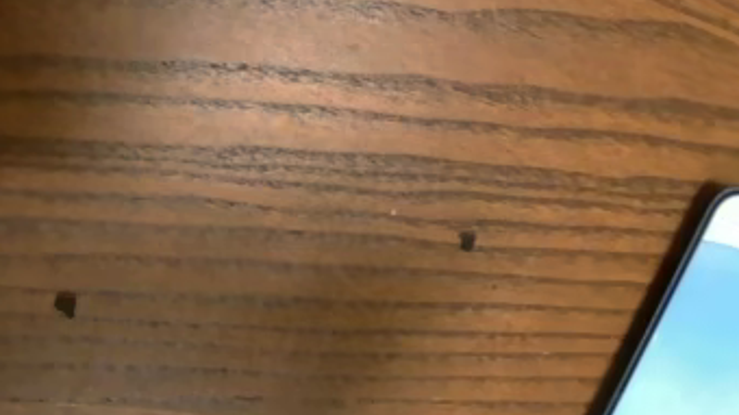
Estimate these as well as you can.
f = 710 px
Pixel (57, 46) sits 5 in from the camera.
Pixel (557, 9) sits 7 in from the camera.
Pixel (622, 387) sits 8 in from the camera.
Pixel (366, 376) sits 7 in from the camera.
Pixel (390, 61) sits 6 in from the camera.
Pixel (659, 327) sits 8 in from the camera.
